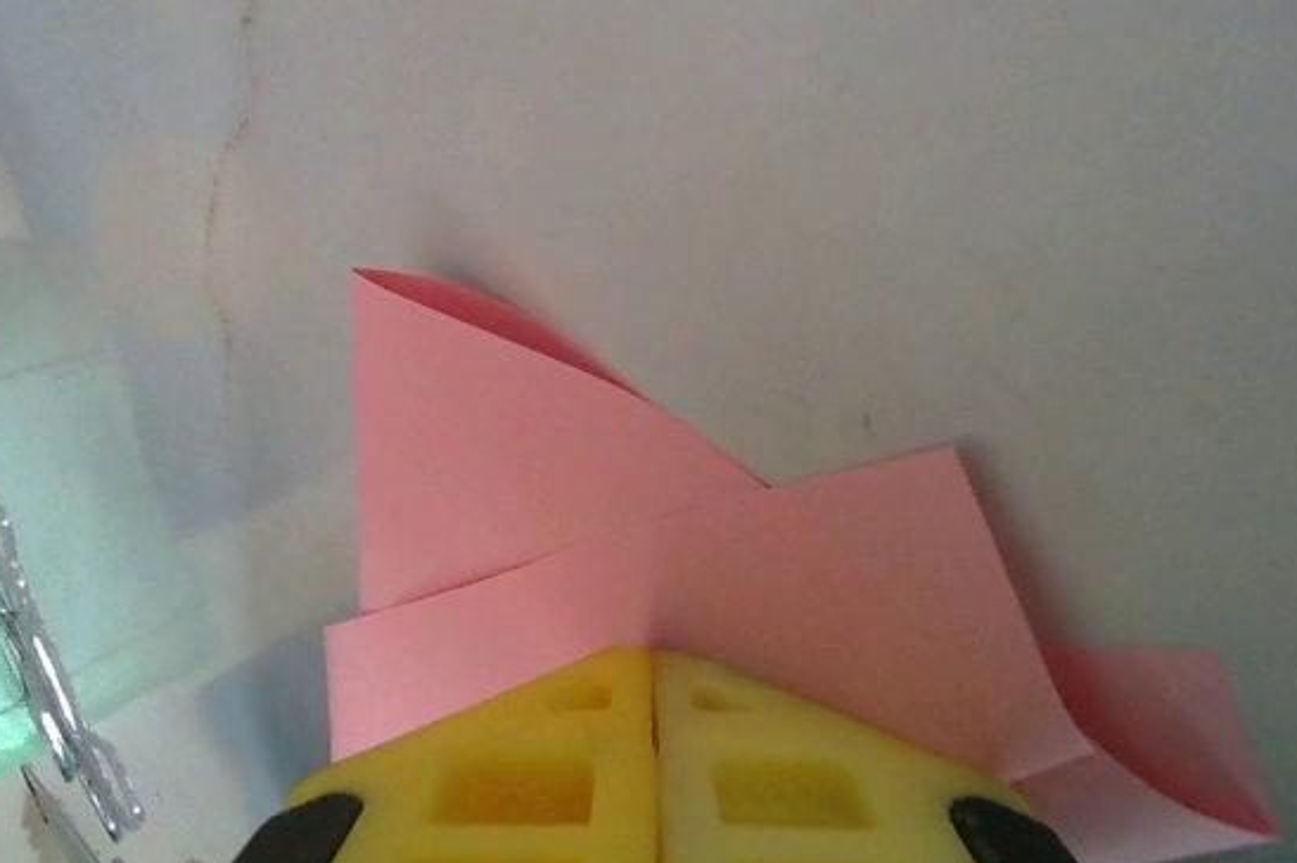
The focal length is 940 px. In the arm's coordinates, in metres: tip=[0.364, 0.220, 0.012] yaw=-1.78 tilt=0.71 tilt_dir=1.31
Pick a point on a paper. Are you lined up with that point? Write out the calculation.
Paper: pixel (601, 506)
Where the gripper would land if it went straight down: (663, 689)
Error right in the image ~ -0.006 m
Error up in the image ~ 0.021 m
Image right, in the arm's axes = (cos(yaw), sin(yaw)) = (cos(-1.78), sin(-1.78)) = (-0.208, -0.978)
Image up, in the arm's axes = (-sin(yaw), cos(yaw)) = (0.978, -0.208)
Move = error right * image right + error up * image up = -0.006 * (-0.208, -0.978) + 0.021 * (0.978, -0.208) = (0.022, 0.001) m
Goal = tip + move = (0.364, 0.220) + (0.022, 0.001) = (0.386, 0.221) m
Length of the move = sqrt(0.022**2 + 0.001**2) = 0.022 m
Lined up (within 0.02 m)? 0.022 >= 0.02, so no
